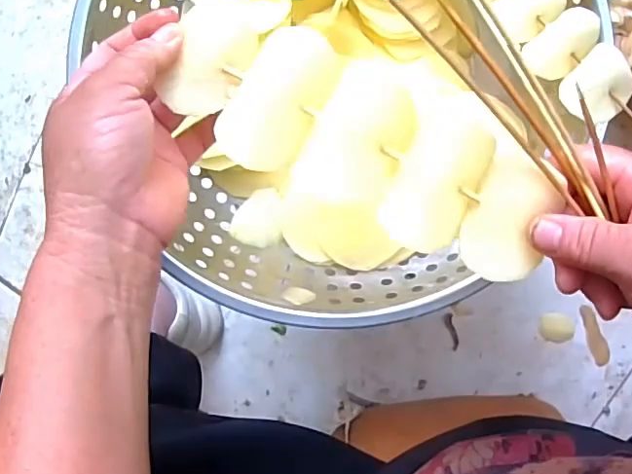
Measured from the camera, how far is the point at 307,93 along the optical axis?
0.912 ft

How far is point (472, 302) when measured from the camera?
677 millimetres

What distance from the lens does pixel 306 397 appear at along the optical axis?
27.96 inches

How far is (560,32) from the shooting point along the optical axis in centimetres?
35.6

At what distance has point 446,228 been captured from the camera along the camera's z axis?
27.6 cm

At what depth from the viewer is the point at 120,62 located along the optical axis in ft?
0.832

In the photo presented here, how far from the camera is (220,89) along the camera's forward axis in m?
0.290

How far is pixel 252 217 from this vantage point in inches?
16.85

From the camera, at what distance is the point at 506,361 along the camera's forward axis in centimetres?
67.9
